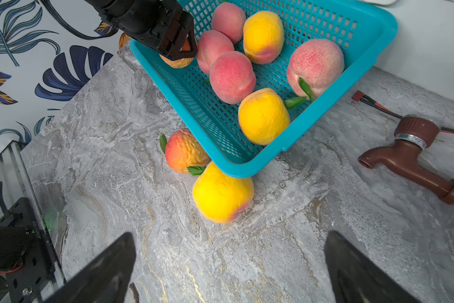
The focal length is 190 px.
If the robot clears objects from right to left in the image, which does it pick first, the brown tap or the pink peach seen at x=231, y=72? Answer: The brown tap
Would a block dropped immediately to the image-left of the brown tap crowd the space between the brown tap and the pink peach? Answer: Yes
